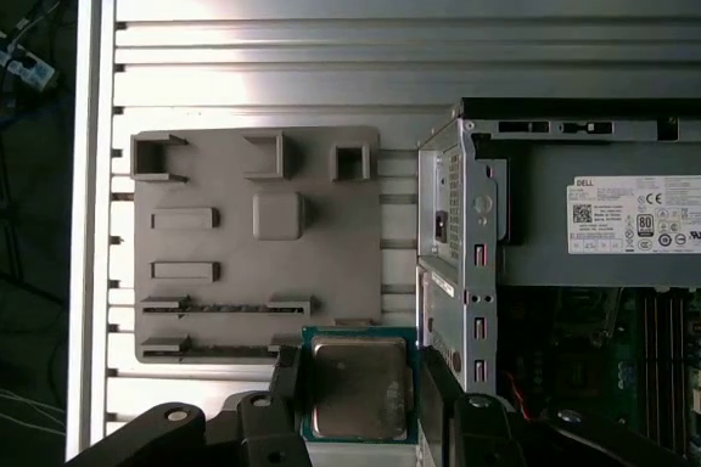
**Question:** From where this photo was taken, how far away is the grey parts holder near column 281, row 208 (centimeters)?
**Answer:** 28.4 centimeters

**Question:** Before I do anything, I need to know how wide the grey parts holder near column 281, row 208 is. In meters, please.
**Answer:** 0.217 meters

